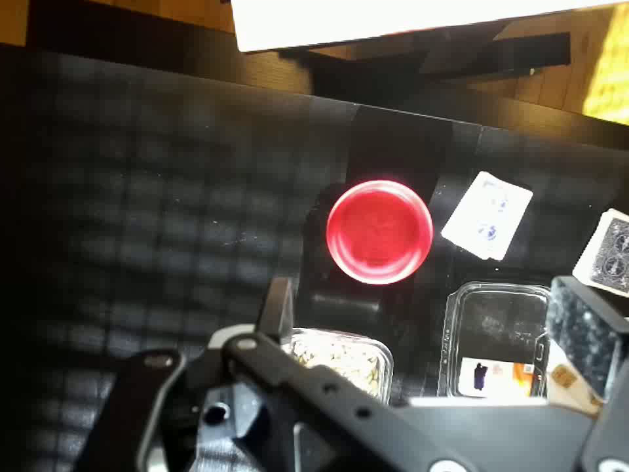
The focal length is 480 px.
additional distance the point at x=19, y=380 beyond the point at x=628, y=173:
16.8 cm
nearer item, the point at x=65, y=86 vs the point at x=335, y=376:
the point at x=335, y=376
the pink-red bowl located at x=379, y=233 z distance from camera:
59.6 cm
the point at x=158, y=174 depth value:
62.5 cm
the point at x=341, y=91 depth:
70.1 cm
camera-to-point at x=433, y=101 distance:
65.2 cm
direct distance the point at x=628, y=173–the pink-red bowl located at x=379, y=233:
29.5 cm
